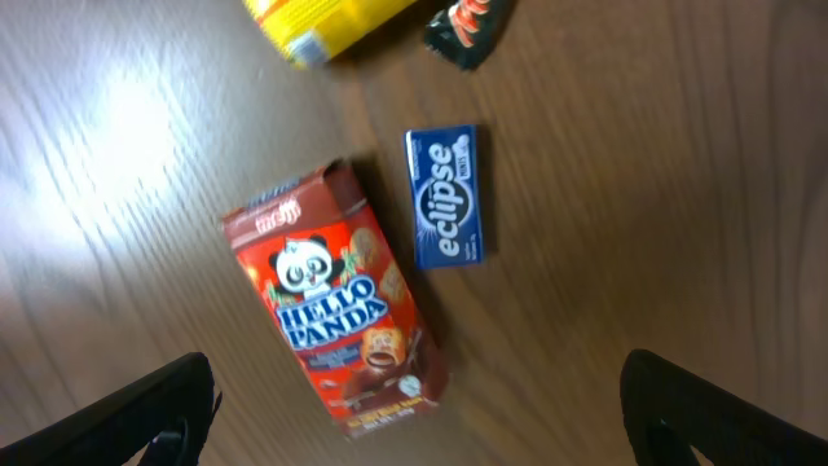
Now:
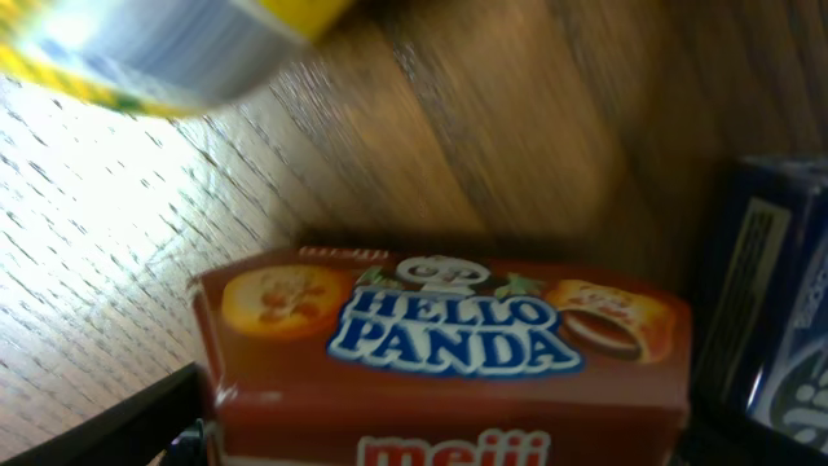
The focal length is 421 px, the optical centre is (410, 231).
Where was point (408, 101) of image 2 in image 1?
[356, 87]
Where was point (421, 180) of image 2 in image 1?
[356, 115]
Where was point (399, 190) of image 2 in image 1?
[347, 117]
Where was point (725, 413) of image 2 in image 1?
on the gripper
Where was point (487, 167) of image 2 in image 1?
[379, 115]
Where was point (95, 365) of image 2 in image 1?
[217, 160]
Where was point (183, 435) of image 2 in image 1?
on the gripper
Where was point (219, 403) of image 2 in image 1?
on the gripper
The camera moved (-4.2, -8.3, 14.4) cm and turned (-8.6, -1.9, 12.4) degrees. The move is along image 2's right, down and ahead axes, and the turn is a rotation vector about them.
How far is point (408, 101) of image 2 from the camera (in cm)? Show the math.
Match in image 1: (356, 87)
Lens distortion: small
Without the rotation = (356, 87) rotated by (8.6, 1.9, -12.4) degrees = (329, 28)
Parallax in x = 329 - 408 = -79 px
Pixels from centre = 329 - 410 = -81 px
Depth = (focal length × move right - pixels from centre × move ahead) / parallax = (421 × (-4.2) - (-81) × 14.4) / (-79) = (-1768.2 - (-1166.4)) / (-79) = -601.8 / (-79) = 7.6 cm
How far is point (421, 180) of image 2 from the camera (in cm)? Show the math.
Match in image 1: (356, 115)
Lens distortion: small
Without the rotation = (356, 115) rotated by (8.6, 1.9, -12.4) degrees = (336, 59)
Parallax in y = 59 - 180 = -121 px
Pixels from centre = 59 - 231 = -172 px
Depth = (focal length × move down - pixels from centre × move ahead) / parallax = (421 × (-8.3) - (-172) × 14.4) / (-121) = (-3494.3 - (-2476.8)) / (-121) = -1017.5 / (-121) = 8.4 cm
